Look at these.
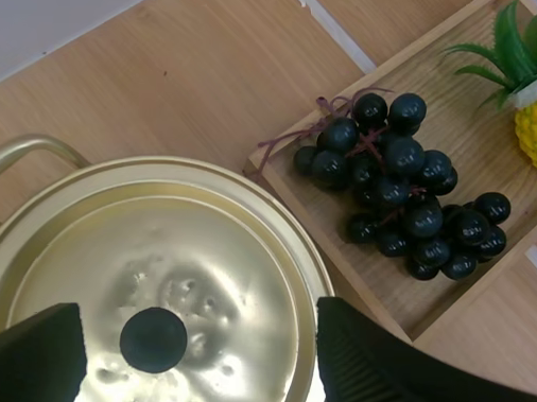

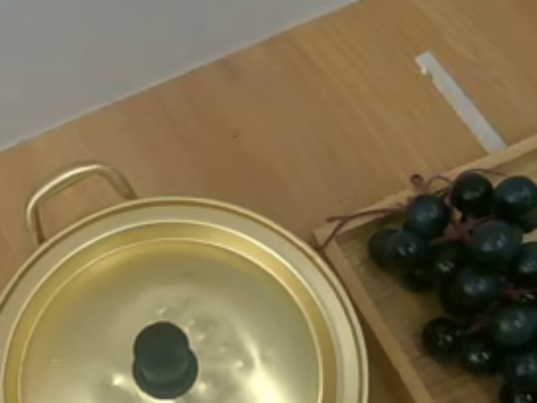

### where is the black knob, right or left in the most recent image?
Left

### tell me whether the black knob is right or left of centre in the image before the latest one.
Left

